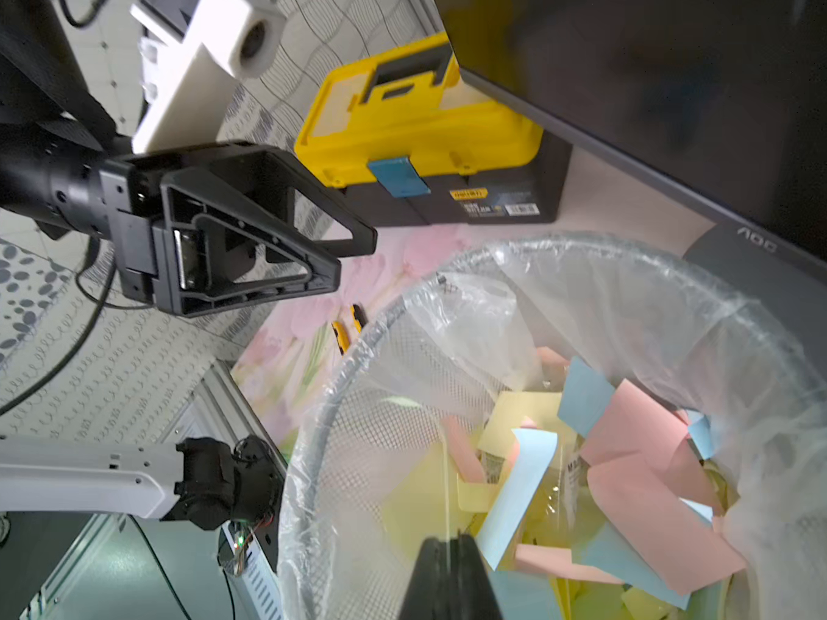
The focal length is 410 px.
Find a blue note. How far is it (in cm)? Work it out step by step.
Position in the image: (589, 391)
Edge pixels: (564, 385), (603, 412)
Size in pixels = sqrt((603 - 564)^2 + (412 - 385)^2) = 47 px
Actual size ≈ 3.4 cm
Distance from the camera = focal length * actual size / size in pixels = 410 * 3.4 / 47 = 29.7 cm
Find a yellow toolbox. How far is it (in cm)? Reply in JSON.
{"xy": [426, 155], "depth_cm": 47.1}
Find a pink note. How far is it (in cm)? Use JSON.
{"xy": [690, 556], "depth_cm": 21.4}
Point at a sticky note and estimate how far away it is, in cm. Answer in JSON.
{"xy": [536, 442], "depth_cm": 25.4}
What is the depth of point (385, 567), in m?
0.240
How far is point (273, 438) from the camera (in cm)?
64.2
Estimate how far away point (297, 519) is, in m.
0.214
